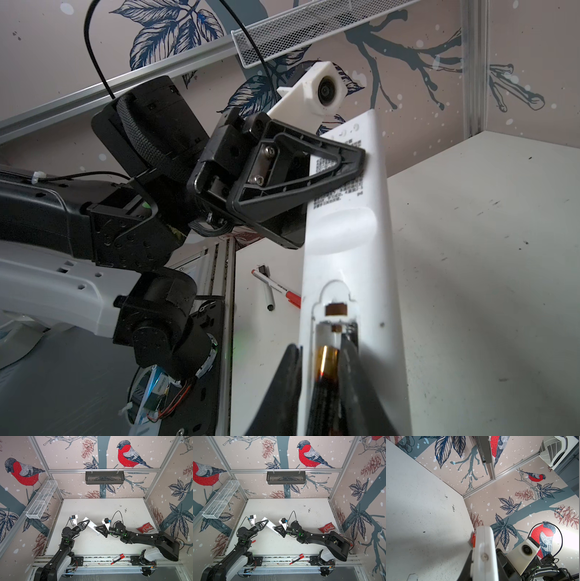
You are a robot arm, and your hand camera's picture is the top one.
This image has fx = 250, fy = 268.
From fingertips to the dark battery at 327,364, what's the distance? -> 0.8 centimetres.
